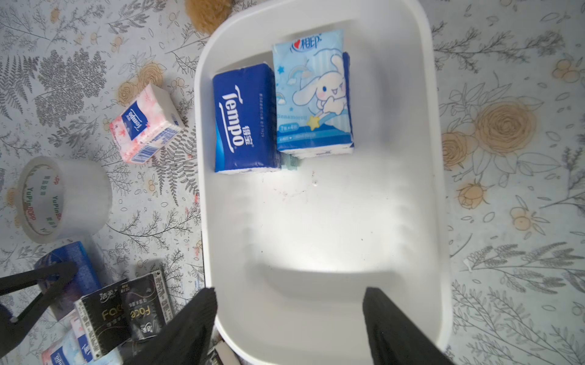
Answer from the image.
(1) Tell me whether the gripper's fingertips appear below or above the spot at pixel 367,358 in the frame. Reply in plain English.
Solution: In the frame, the gripper's fingertips are above the spot at pixel 367,358.
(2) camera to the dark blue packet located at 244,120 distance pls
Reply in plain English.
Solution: The image puts the dark blue packet located at 244,120 at a depth of 5.9 inches.
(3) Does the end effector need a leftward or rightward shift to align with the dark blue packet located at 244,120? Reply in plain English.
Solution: The lateral correction needed for the dark blue packet located at 244,120 is to the left.
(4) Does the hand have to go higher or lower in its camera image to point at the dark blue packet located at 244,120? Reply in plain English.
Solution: In this camera frame, the fingers aim at the dark blue packet located at 244,120 once they move up.
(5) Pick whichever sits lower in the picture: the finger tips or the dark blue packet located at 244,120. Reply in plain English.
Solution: In the picture, the finger tips appear lower than the dark blue packet located at 244,120.
